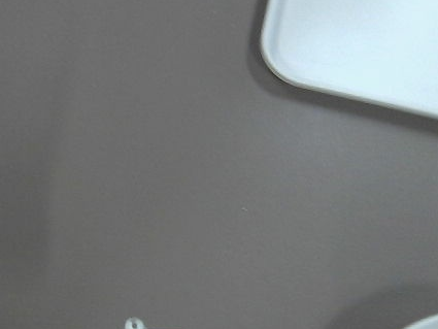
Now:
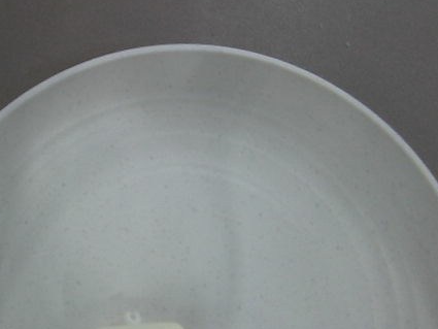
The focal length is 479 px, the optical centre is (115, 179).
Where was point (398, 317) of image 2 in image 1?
out of view
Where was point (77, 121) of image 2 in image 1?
out of view
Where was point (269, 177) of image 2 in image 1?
out of view
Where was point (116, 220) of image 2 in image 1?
out of view
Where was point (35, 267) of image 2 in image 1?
out of view
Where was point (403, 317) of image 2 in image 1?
out of view
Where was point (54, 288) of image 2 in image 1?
out of view
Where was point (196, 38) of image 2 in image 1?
out of view
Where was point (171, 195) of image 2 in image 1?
out of view
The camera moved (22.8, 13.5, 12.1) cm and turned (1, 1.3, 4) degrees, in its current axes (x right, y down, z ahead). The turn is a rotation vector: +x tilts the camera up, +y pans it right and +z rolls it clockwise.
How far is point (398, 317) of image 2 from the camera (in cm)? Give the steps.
Match in image 1: out of view, so can't triangulate
Depth by eye ≈ 17.9 cm
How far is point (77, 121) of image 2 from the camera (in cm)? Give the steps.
Match in image 1: out of view, so can't triangulate
Depth by eye ≈ 18.6 cm
